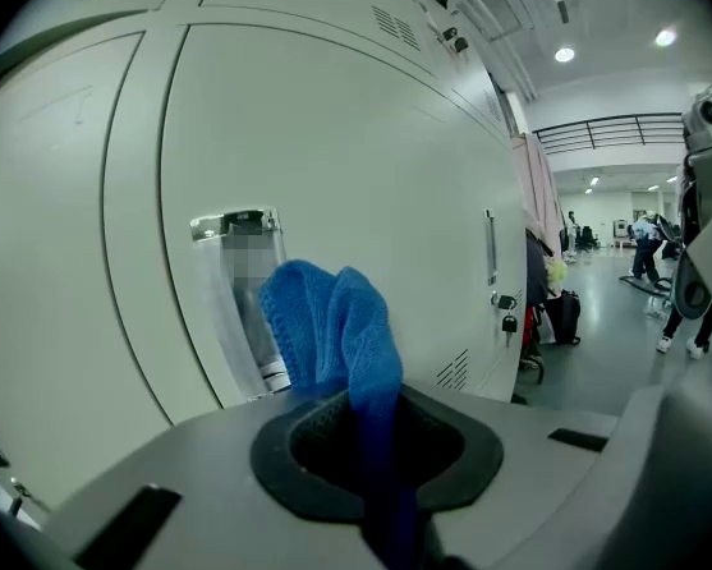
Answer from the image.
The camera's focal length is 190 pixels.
Quick one: pixel (x=527, y=343) or the blue cloth, which is farther out from the camera? Don't guess: give absent if it isn't shown.
Answer:
pixel (x=527, y=343)
Based on this photo, what's the distance between pixel (x=499, y=390) and pixel (x=385, y=430)?
Answer:
approximately 455 mm
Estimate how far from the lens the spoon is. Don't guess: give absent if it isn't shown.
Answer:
absent
